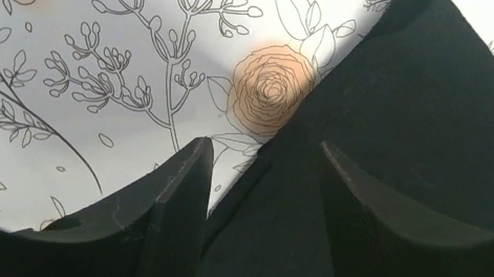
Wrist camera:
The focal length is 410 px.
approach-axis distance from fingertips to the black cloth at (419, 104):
0.039m
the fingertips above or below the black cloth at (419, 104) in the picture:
Below
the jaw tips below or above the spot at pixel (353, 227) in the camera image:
Above
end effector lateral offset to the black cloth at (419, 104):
Right by 0.072m
